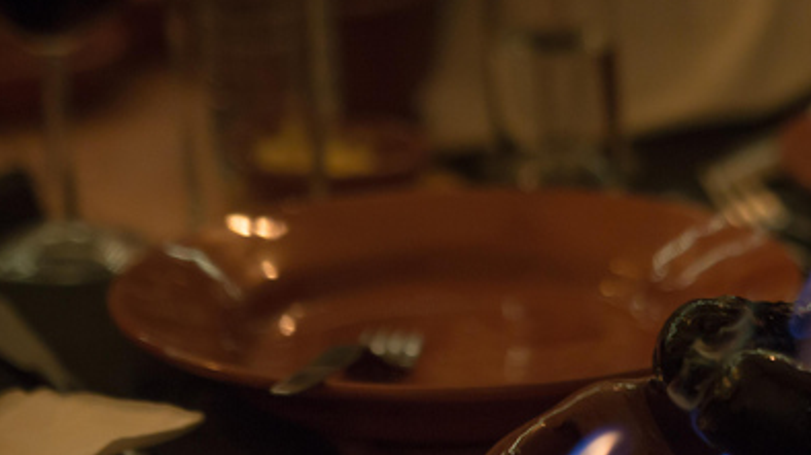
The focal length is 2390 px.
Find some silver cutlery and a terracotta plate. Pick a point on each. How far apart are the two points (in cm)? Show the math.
Silver cutlery: pixel (350, 355), depth ≈ 82.3 cm
Terracotta plate: pixel (449, 289), depth ≈ 96.9 cm
Gap across the image ≈ 2.6 cm
Depth gap = 96.9 - 82.3 = 14.6 cm
Straight-line distance = sqrt(gap across the image^2 + depth gap^2) = sqrt(2.6^2 + 14.6^2) = 14.8 cm
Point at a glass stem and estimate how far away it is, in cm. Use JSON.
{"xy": [58, 136], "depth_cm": 106.8}
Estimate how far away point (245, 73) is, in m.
1.204
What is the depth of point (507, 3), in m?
1.246
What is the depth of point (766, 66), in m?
1.359
